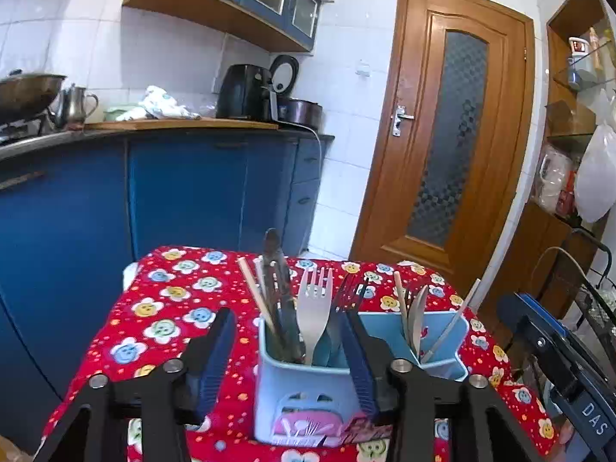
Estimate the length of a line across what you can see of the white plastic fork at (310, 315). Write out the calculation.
True size: about 2.4 cm
Opposite edges: (296, 314), (327, 317)
Apparent size = sqrt((327 - 296)^2 + (317 - 314)^2) = 31 px
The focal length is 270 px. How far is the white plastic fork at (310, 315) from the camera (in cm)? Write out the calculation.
Depth = focal length * true size / apparent size = 270 * 2.4 / 31 = 20.9 cm
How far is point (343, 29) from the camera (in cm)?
119.5
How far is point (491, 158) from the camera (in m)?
1.08
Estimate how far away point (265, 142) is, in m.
0.96
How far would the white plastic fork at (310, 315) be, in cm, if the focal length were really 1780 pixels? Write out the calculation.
Depth = focal length * true size / apparent size = 1780 * 2.4 / 31 = 137.8 cm
